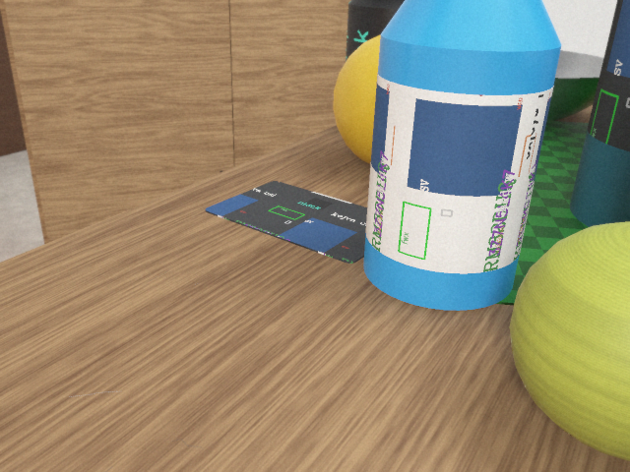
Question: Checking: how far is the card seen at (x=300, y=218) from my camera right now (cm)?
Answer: 27.8

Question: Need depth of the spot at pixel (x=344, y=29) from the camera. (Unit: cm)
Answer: 128.5

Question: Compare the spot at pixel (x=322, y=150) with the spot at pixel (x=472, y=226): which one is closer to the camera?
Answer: spot at pixel (x=472, y=226)

